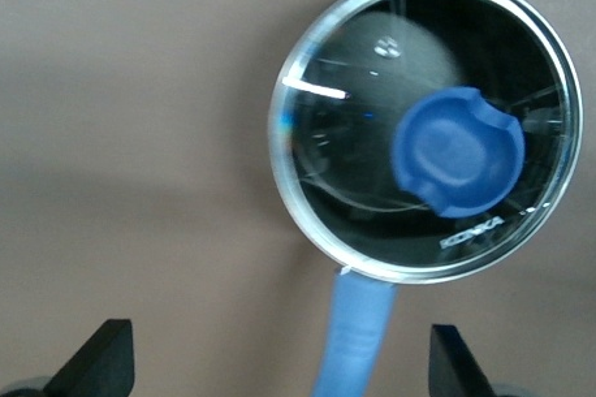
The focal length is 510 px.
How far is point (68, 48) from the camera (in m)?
0.337
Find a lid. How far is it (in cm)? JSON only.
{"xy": [427, 113], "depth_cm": 23.4}
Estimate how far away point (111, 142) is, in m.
0.352
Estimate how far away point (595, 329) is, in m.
0.405
